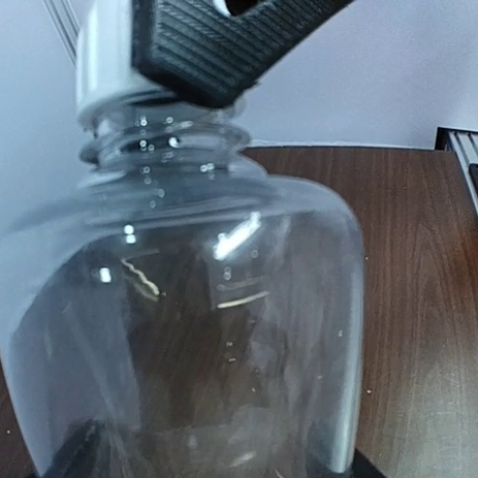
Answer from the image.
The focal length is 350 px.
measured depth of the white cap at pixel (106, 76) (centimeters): 5.0
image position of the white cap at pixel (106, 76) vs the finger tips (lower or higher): higher
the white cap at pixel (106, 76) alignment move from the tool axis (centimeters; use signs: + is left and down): 1.7, -9.3
